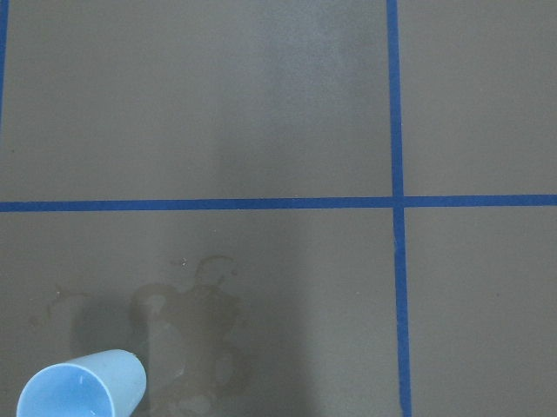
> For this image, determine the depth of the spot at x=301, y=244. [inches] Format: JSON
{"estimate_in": 14.6}
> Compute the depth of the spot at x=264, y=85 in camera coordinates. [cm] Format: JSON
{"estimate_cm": 38.5}
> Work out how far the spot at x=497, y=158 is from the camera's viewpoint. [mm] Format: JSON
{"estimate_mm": 360}
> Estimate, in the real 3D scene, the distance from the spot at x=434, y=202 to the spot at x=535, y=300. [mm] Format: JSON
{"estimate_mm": 120}
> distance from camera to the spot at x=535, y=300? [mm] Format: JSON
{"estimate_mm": 348}
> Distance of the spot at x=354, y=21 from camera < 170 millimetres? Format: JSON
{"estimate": false}
